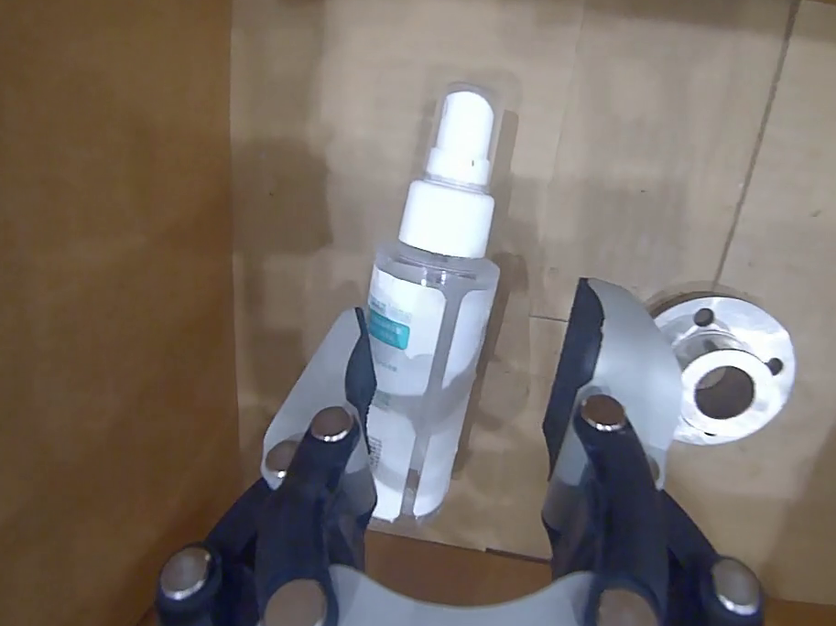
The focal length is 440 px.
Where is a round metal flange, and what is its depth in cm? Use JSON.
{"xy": [737, 362], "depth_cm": 13.9}
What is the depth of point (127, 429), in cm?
13.0
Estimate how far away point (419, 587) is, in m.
0.168
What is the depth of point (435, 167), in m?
0.118
